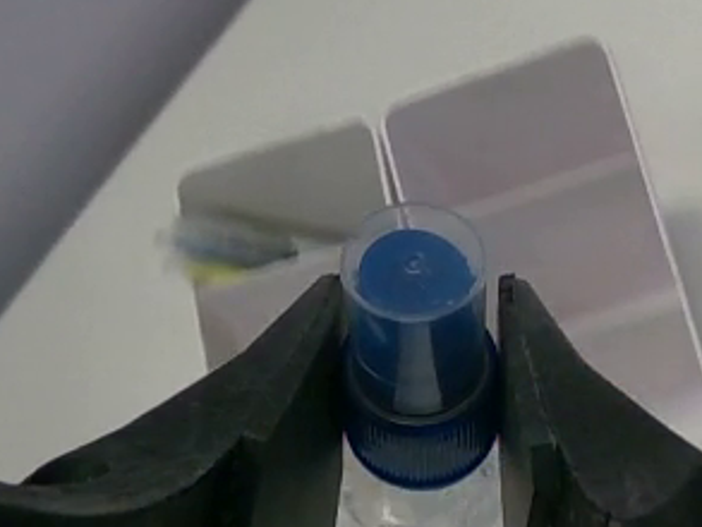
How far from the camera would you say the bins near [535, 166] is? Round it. 0.37 m.
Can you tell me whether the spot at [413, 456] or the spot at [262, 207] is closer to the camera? The spot at [413, 456].
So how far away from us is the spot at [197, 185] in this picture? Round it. 0.42 m.
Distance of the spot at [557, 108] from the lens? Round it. 0.37 m.
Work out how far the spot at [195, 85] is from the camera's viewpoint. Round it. 0.66 m.
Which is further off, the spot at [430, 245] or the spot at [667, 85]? The spot at [667, 85].
